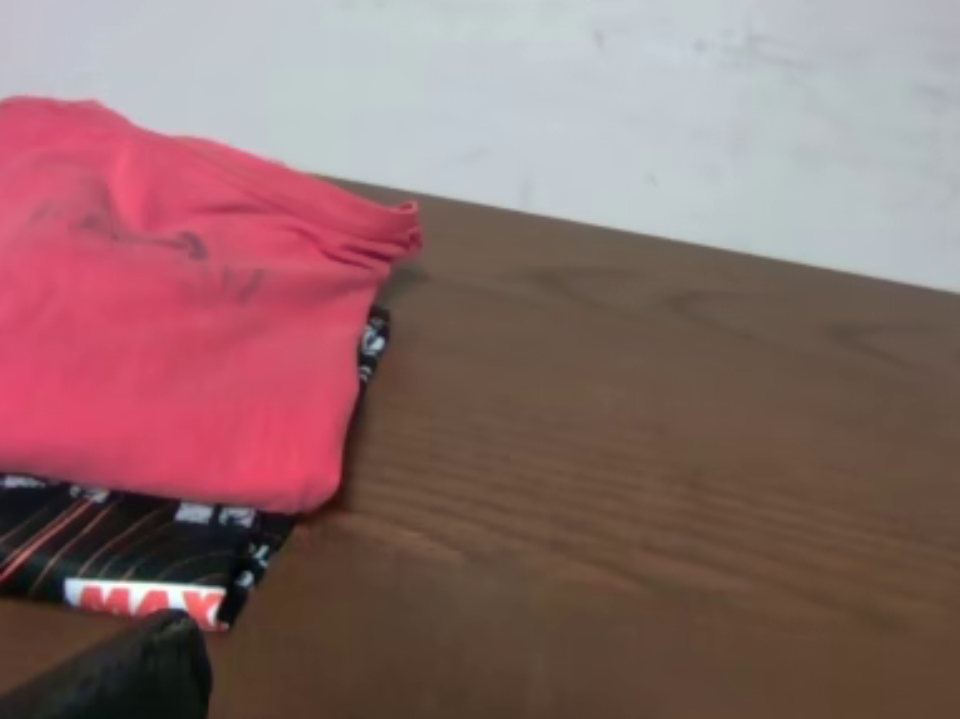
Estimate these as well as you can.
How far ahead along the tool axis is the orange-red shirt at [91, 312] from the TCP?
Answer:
The orange-red shirt at [91, 312]: 211 mm.
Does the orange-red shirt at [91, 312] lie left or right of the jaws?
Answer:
Going by the photo, left.
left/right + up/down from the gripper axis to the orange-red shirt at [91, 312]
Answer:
It's 190 mm left and 46 mm down in the gripper's frame.
